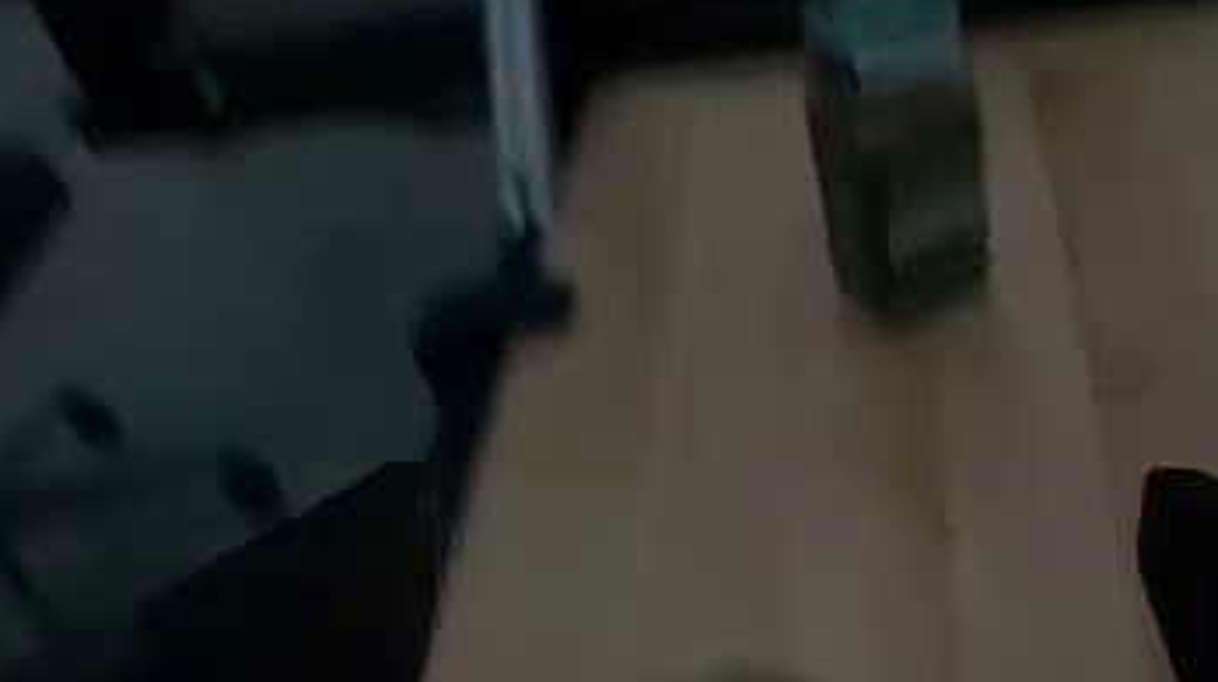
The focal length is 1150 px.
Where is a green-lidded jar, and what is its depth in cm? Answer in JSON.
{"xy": [890, 82], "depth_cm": 32.2}
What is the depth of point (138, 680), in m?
0.065
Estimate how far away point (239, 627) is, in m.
0.072
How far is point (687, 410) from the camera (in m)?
0.377
